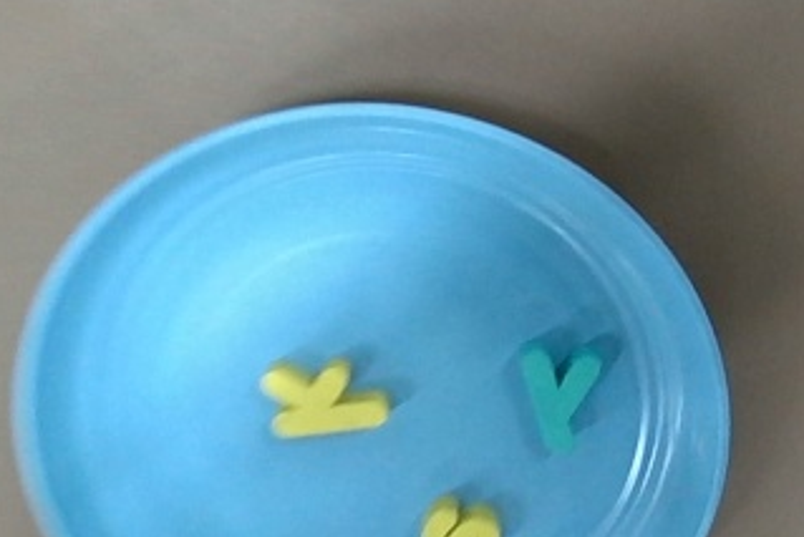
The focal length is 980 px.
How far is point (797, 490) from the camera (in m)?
0.315
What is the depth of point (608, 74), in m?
0.263
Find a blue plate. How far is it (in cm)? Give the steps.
Pixel: (417, 245)
Edge pixels: (25, 328), (715, 501)
Span in the image = √((715 − 25)² + (501 − 328)²) = 711 px
Actual span ≈ 19.7 cm
Depth = focal length × actual span / span in the image = 980 × 19.7 / 711 = 27.2 cm
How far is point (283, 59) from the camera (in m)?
0.259
